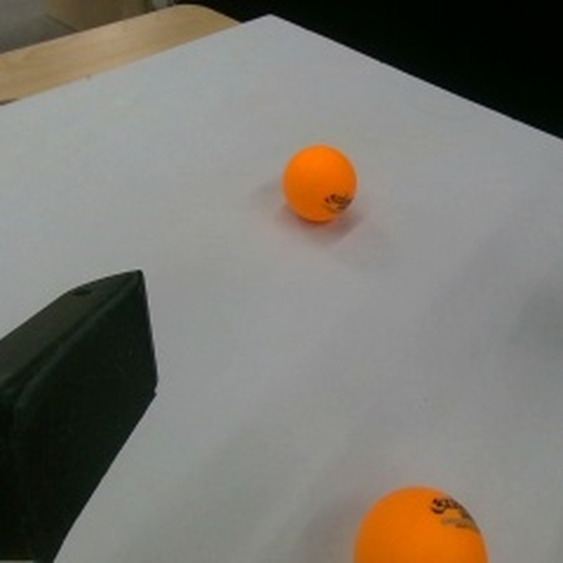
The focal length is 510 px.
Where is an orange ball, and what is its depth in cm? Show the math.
Location: (416, 526)
Edges: (362, 524), (475, 524)
Size in pixels = 475 - 362 = 113 px
Physical size ≈ 3.3 cm
Depth = focal length · physical size / size in pixels = 510 · 3.3 / 113 = 14.9 cm
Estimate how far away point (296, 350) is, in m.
0.224
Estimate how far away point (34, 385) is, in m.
0.062
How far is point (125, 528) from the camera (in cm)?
16.5
